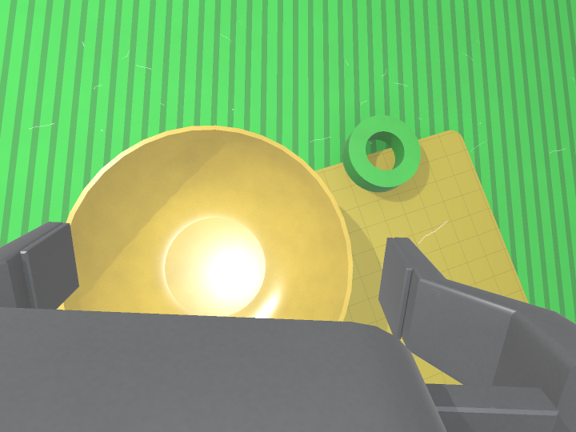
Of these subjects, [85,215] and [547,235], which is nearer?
[85,215]

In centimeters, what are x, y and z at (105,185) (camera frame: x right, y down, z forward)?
(-11.7, -2.0, 24.8)

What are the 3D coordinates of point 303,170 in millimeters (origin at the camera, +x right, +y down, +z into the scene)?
(10, -31, 261)

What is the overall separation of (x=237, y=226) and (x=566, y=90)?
0.329 metres

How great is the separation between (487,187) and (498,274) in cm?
7.4

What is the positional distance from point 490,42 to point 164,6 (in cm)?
29.2

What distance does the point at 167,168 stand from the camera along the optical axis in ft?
0.894

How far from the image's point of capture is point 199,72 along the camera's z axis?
1.050 feet

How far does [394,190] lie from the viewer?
32.2 cm

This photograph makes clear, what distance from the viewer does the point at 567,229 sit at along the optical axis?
0.339 meters

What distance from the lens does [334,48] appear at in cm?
33.8

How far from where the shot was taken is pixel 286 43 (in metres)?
0.333

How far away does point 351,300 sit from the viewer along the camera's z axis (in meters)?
0.304

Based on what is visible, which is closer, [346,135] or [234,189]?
[234,189]

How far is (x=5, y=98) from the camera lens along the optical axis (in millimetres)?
298

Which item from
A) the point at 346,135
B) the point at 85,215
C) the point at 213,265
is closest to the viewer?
the point at 85,215

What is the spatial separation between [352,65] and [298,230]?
0.519ft

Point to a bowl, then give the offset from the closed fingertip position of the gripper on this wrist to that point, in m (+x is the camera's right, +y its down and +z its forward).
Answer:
(210, 231), offset (-0.039, -0.003, 0.167)
